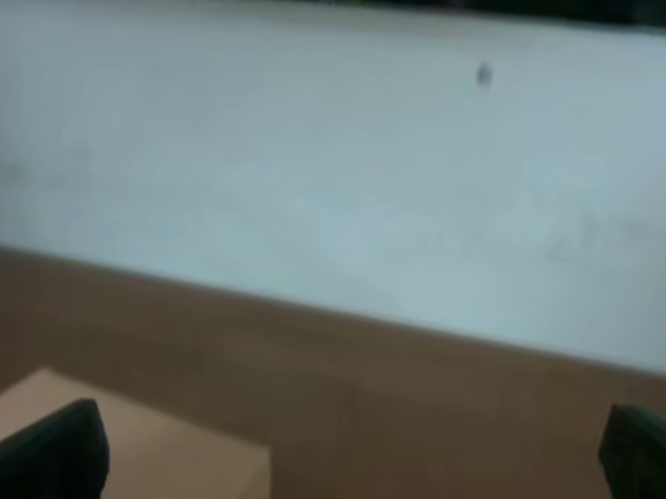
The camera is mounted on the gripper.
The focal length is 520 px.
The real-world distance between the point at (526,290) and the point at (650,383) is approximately 0.187 meters.
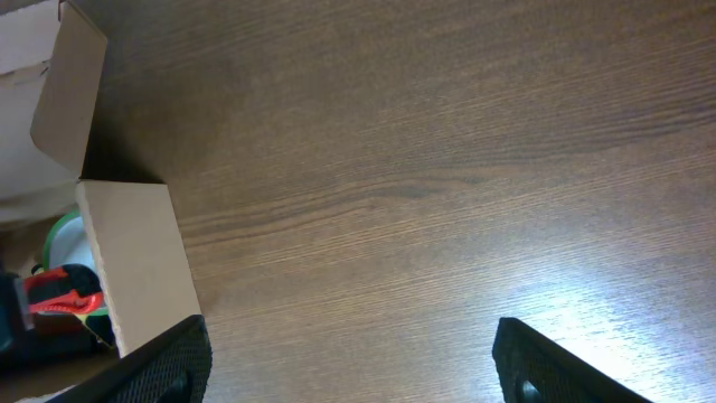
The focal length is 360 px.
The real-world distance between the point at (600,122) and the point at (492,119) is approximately 0.090 meters.
